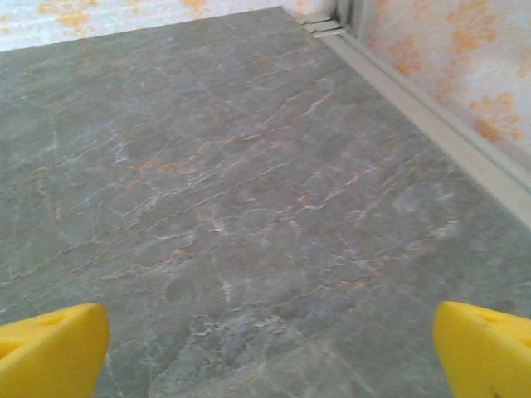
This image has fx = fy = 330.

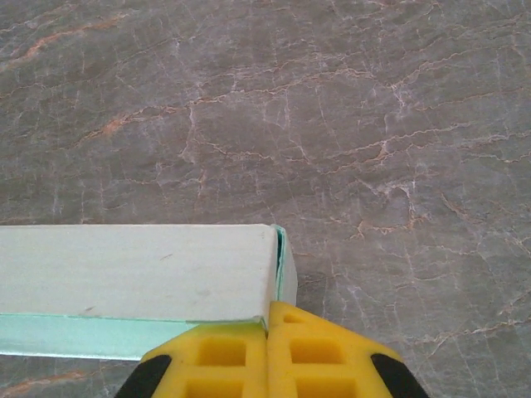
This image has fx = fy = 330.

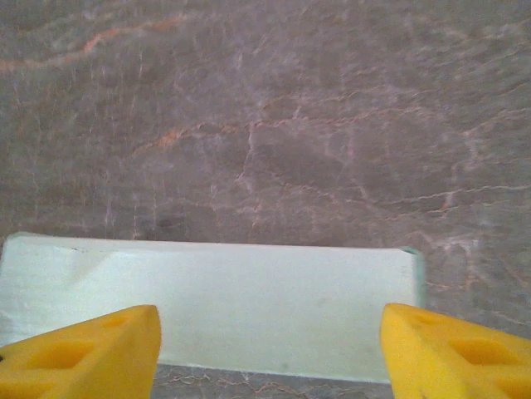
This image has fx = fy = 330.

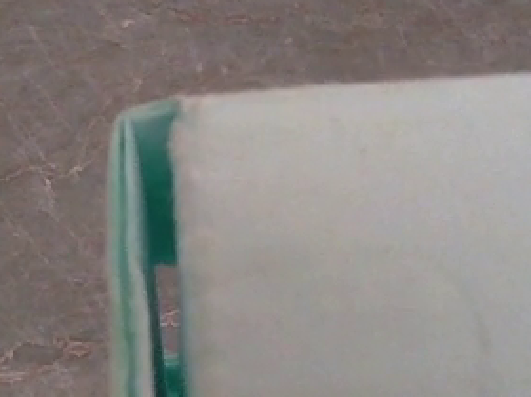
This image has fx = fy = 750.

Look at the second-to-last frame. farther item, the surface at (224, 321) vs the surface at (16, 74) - the surface at (16, 74)
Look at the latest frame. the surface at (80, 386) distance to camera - 23.4 cm
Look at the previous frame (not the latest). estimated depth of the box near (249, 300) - 10.5 cm
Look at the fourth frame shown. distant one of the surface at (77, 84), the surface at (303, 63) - the surface at (303, 63)
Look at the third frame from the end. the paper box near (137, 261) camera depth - 9.6 cm
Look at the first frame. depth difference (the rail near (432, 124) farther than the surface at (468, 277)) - 10.7 cm
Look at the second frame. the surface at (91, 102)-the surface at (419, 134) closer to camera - the surface at (419, 134)
